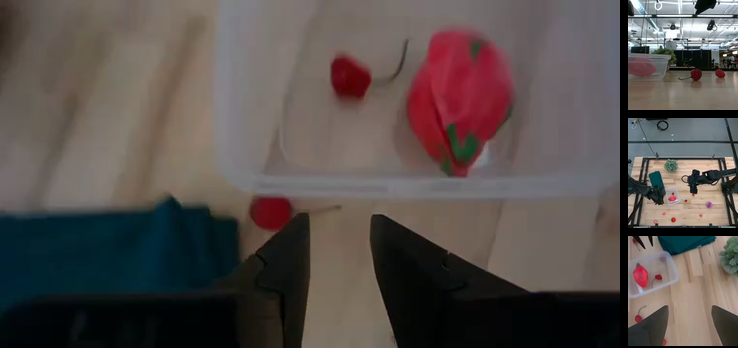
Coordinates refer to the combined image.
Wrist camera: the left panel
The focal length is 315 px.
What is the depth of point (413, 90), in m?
0.147
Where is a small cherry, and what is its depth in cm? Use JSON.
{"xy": [350, 74], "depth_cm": 17.3}
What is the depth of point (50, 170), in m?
0.209
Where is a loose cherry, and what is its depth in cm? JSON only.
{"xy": [271, 210], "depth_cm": 18.6}
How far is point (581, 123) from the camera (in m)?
0.176
